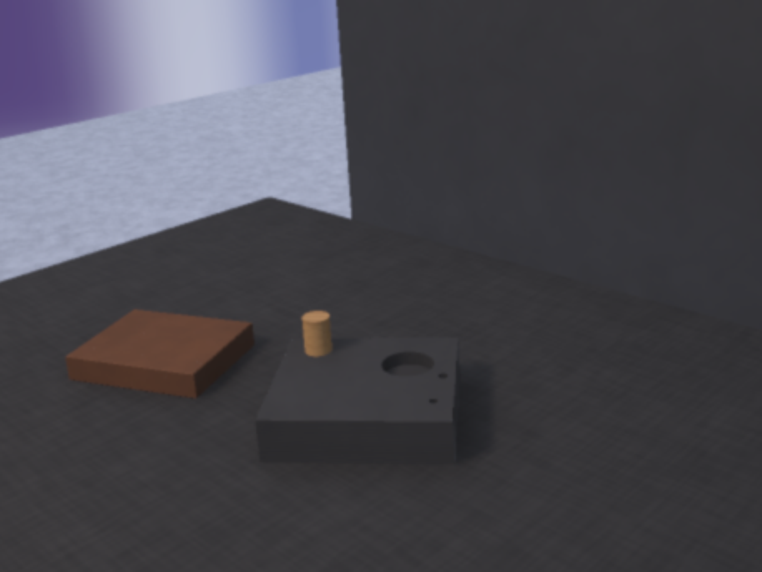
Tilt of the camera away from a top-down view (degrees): 67°
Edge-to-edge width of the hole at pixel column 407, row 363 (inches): 1.5 inches
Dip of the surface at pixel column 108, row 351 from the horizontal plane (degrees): 0°
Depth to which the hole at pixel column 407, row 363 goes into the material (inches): 0.4 inches
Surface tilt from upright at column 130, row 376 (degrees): 0°
